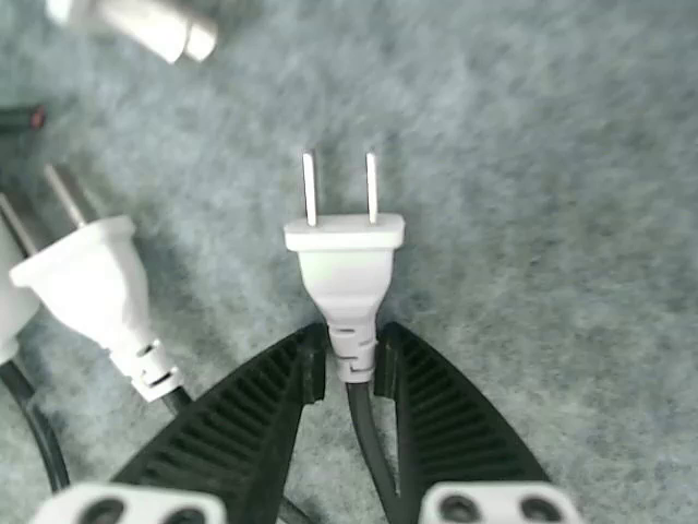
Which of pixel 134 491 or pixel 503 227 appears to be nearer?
pixel 134 491

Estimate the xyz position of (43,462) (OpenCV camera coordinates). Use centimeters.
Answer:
(-8.1, 5.1, 12.6)

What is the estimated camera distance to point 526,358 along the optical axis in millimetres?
125

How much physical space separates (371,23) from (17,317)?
0.097 metres

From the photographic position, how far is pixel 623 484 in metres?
0.140

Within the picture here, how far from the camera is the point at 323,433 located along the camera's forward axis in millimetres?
131

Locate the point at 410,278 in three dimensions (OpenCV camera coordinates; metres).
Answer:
(0.012, 0.004, 0.117)

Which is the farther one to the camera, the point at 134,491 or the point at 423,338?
the point at 423,338

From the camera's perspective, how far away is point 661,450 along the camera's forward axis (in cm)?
13.7

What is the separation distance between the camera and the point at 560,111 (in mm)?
106

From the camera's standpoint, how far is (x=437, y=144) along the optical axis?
0.107m

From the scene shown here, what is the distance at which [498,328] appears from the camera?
122 mm

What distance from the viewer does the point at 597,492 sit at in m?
0.141

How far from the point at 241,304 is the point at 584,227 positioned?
0.082 meters

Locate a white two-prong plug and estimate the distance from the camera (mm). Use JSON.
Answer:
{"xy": [343, 262], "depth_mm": 101}

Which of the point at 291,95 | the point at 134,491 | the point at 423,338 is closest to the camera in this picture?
the point at 134,491

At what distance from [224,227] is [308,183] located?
0.022 meters

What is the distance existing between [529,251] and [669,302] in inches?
1.54
